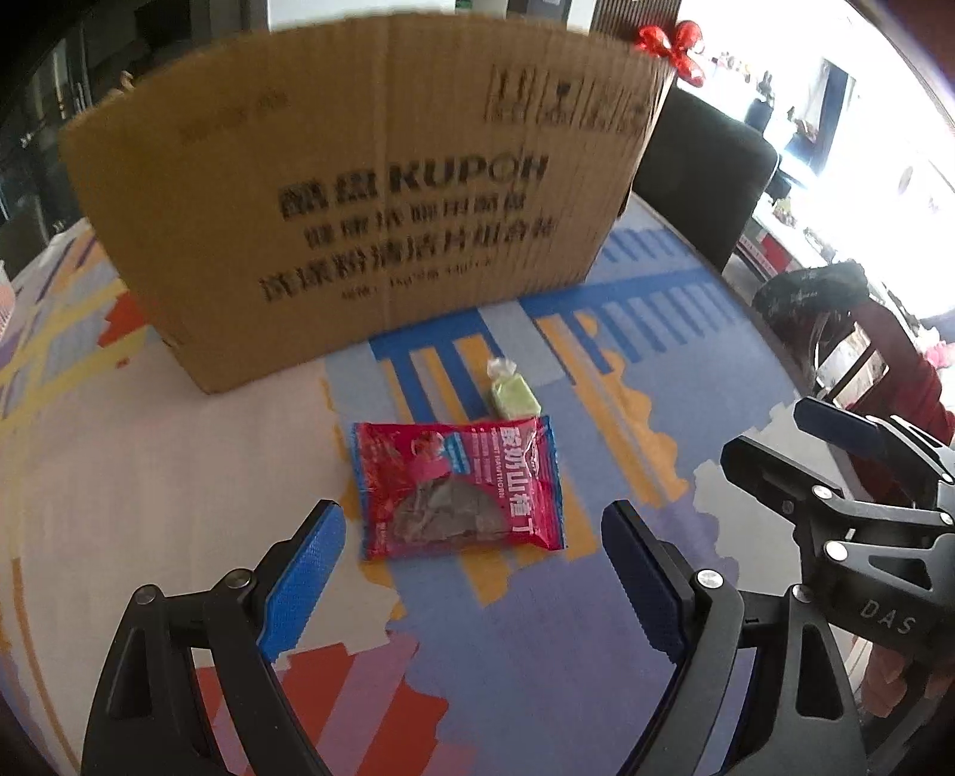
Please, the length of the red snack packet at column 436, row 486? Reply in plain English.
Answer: Estimated 7.9 cm.
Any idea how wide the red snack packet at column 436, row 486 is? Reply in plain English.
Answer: Best guess: 4.7 cm.
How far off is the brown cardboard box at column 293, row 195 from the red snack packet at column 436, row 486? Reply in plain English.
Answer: About 11.5 cm.
